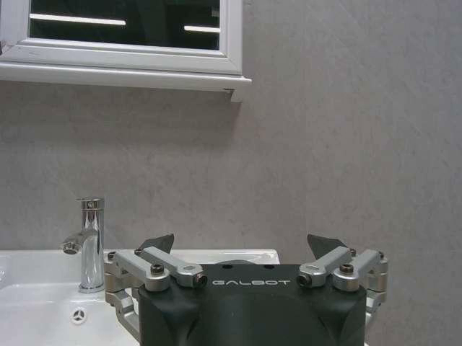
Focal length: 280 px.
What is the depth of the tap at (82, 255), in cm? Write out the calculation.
Physical size ≈ 19.0 cm
Edges: (82, 198), (82, 292)
Size in the image = 292 - 198 = 94 px
Depth = focal length × physical size / size in the image = 280 × 19.0 / 94 = 56.6 cm
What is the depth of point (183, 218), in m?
0.667
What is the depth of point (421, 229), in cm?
72.8
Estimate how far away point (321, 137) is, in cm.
71.7
